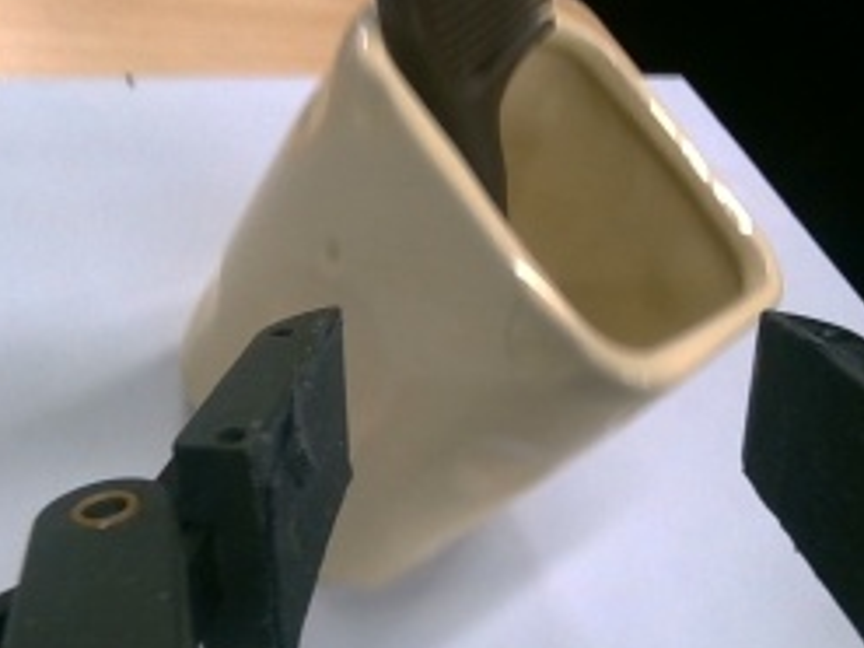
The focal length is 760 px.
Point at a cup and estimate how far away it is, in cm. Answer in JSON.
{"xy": [529, 316], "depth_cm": 11.2}
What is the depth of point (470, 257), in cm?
11.5
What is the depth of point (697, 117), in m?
0.50
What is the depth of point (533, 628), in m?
0.22
